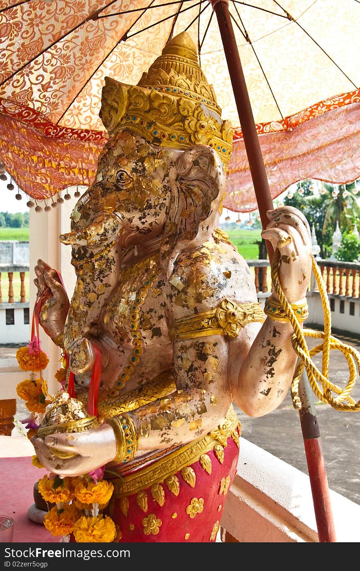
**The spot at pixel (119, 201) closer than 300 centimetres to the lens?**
Yes.

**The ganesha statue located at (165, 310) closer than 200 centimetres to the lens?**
Yes.

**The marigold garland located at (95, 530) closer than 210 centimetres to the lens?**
Yes.

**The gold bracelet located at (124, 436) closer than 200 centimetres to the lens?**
Yes.

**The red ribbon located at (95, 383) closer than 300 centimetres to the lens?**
Yes.

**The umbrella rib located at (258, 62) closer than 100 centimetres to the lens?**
No.

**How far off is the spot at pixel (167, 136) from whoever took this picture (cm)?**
147 centimetres.

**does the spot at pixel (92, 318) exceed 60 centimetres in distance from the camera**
Yes.

